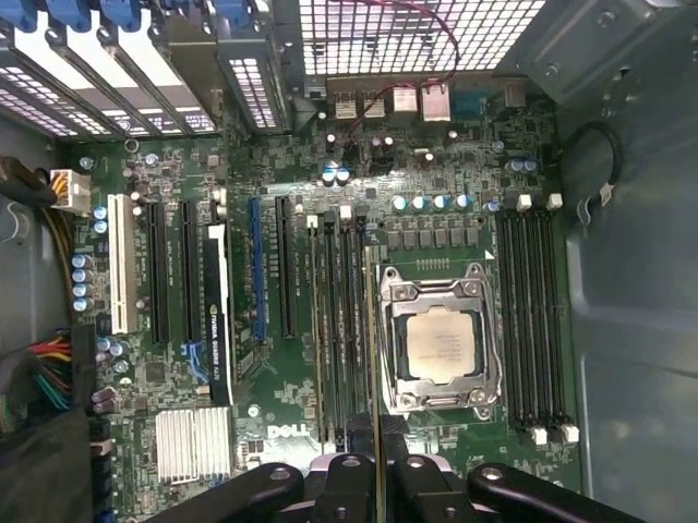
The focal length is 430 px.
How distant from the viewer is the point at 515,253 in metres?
0.286

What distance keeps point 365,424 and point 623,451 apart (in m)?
0.185

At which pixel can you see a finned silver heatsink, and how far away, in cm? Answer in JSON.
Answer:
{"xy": [194, 445], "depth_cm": 26.5}

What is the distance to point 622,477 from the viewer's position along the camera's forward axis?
0.816 feet

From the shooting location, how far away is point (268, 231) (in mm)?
282

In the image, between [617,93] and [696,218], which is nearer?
[696,218]

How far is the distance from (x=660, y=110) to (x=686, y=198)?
46 mm

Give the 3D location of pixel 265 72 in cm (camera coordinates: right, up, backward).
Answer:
(-3.8, 9.2, -20.2)

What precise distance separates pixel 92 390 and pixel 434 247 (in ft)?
0.765

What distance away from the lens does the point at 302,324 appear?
11.02 inches

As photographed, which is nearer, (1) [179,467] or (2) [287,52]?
(2) [287,52]

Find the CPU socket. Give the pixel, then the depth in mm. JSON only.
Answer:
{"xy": [442, 343], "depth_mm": 276}

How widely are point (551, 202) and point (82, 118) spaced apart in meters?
0.285

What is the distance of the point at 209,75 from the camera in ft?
0.656

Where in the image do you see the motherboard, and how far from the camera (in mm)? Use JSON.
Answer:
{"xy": [436, 185], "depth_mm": 287}

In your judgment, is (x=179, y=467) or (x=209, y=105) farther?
(x=179, y=467)

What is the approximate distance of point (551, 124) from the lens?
0.294 meters

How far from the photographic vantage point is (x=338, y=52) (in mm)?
225

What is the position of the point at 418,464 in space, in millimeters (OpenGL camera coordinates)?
(19, -53, -116)

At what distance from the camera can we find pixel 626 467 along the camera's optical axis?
244mm
